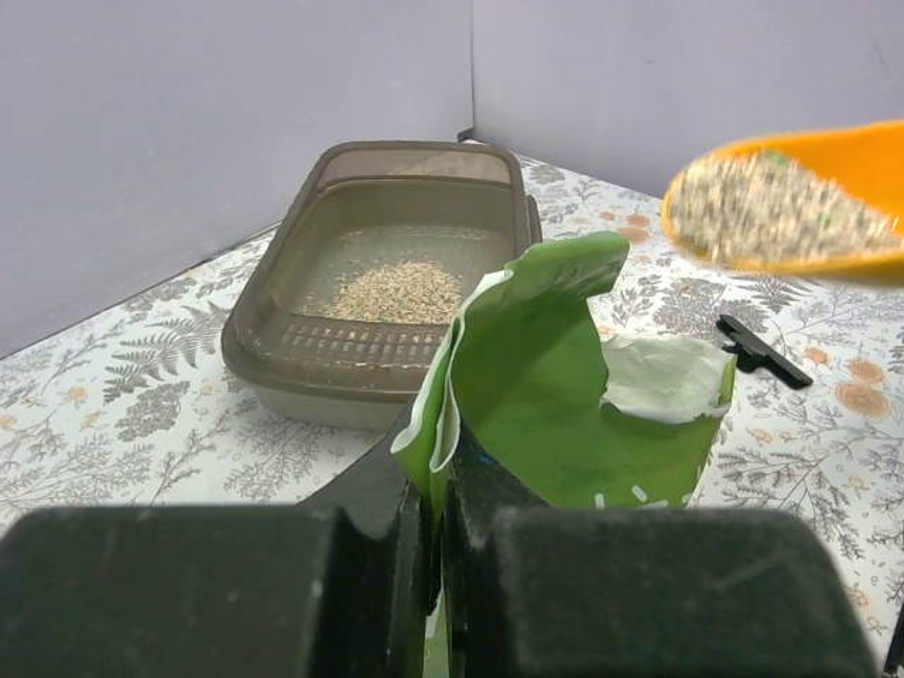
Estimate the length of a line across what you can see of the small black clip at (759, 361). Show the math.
True size ≈ 9.0 cm
Opposite edges: (716, 327), (794, 389)
Apparent size = √((794 - 716)² + (389 - 327)²) = 100 px
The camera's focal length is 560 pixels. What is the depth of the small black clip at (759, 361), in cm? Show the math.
Distance from the camera = focal length · true size / apparent size = 560 · 9.0 / 100 = 50.4 cm
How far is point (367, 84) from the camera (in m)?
0.775
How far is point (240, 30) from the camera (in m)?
0.616
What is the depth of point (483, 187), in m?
0.645
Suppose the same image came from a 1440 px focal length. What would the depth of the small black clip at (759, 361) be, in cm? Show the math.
Distance from the camera = focal length · true size / apparent size = 1440 · 9.0 / 100 = 129.6 cm
